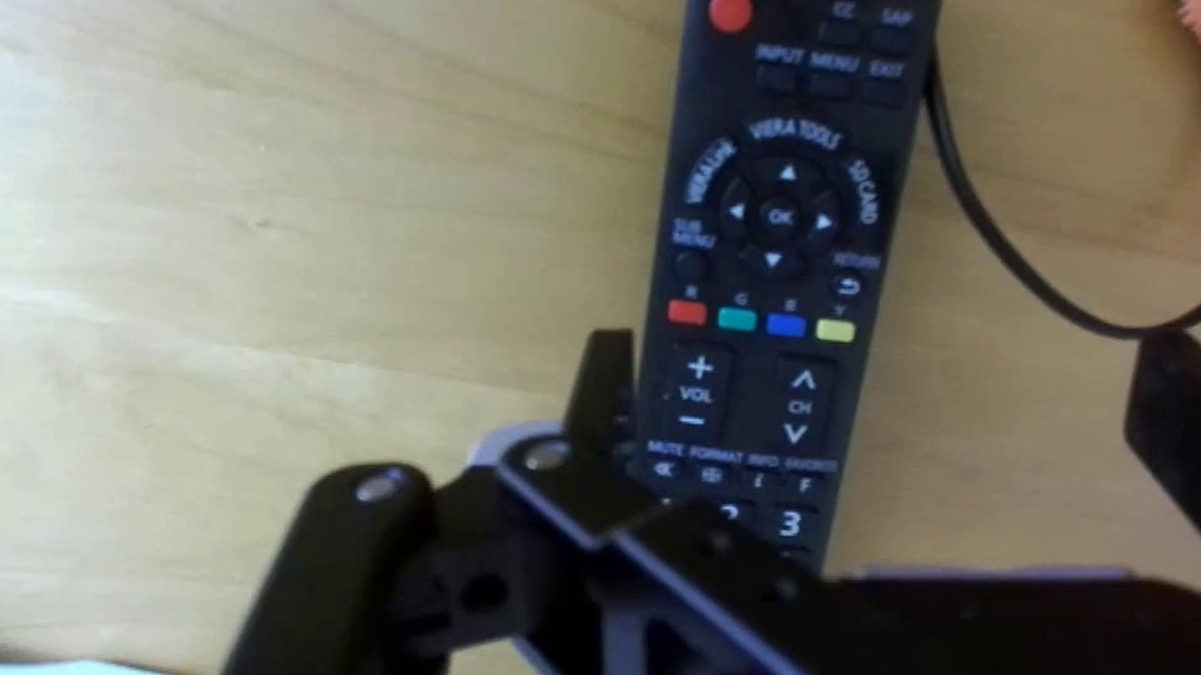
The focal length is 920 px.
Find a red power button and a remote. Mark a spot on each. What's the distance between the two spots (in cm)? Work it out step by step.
Red power button: at (729, 1), depth ~ 18.3 cm
Remote: at (807, 30), depth ~ 18.6 cm
Difference across the image ~ 1.7 cm
Depth difference = 18.6 - 18.3 = 0.3 cm
Total distance = sqrt(difference across the image**2 + depth difference**2) = sqrt(1.7**2 + 0.3**2) = 1.7 cm
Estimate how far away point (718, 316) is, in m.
0.201
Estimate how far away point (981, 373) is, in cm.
23.8
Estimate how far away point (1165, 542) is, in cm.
25.3
